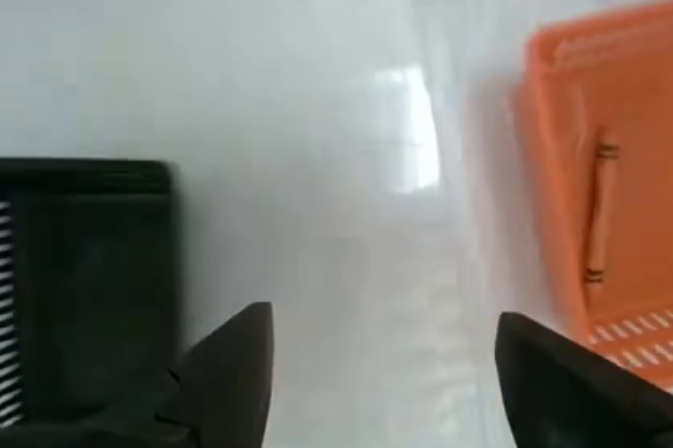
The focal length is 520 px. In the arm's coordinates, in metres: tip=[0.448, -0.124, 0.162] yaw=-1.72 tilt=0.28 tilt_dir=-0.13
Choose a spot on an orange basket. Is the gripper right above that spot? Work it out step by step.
Orange basket: pixel (670, 180)
Going straight down, the gripper lands at: (359, 259)
Error right in the picture ≈ 0.150 m
Error up in the picture ≈ 0.041 m
Picture right, in the arm's axes = (cos(yaw), sin(yaw)) = (cos(-1.72), sin(-1.72)) = (-0.149, -0.989)
Picture up, in the arm's axes = (-sin(yaw), cos(yaw)) = (0.989, -0.149)
Move = error right * picture right + error up * picture up = 0.150 * (-0.149, -0.989) + 0.041 * (0.989, -0.149) = (0.018, -0.154) m
Target = tip + move = (0.448, -0.124) + (0.018, -0.154) = (0.466, -0.278) m
Length of the move = sqrt(0.018^2 + (-0.154)^2) = 0.155 m
Lined up (within 0.02 m)? 0.155 >= 0.02, so no
